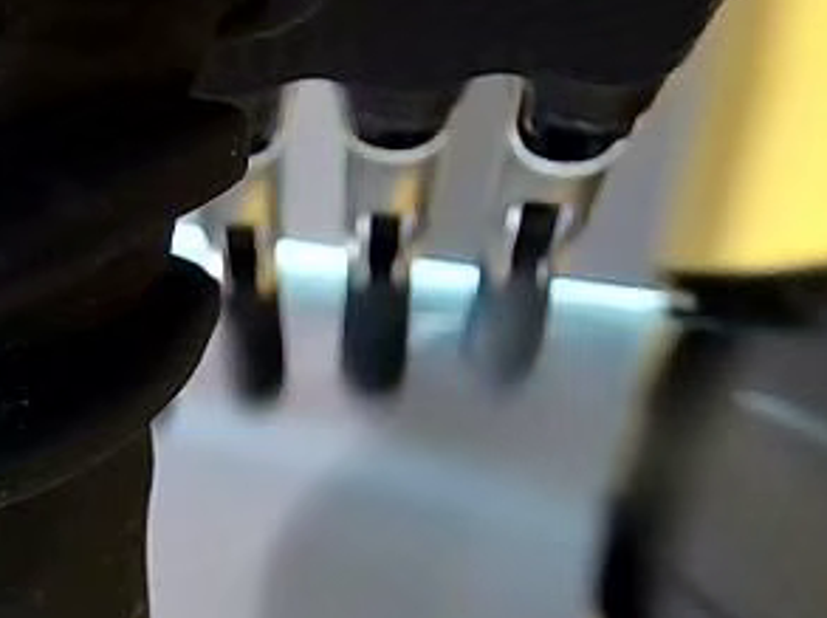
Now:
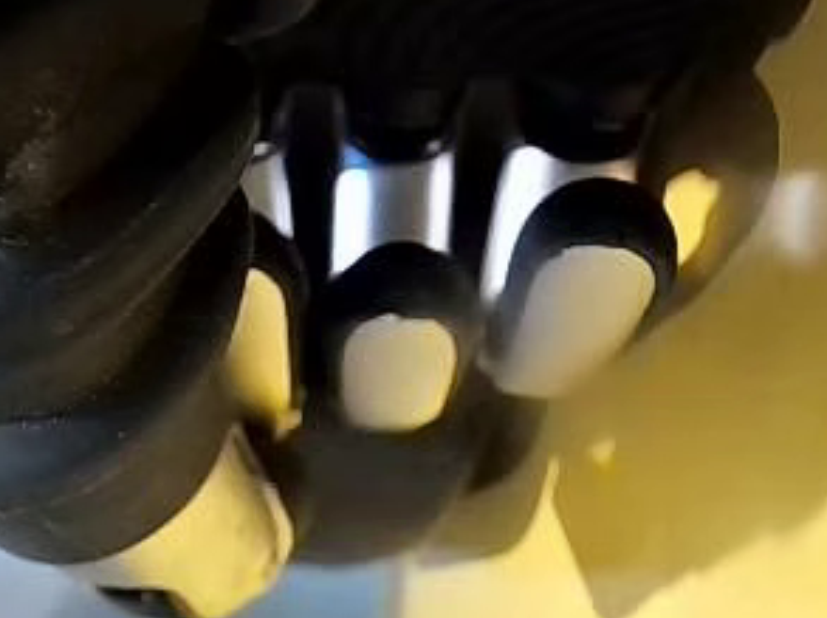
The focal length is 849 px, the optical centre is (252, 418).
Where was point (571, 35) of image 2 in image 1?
on the gripper
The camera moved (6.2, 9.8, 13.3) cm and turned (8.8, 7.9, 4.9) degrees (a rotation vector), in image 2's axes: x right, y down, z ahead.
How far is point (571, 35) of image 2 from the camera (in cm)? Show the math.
Match in image 1: it moves with the camera, so can't triangulate
Estimated depth ≈ 9.8 cm
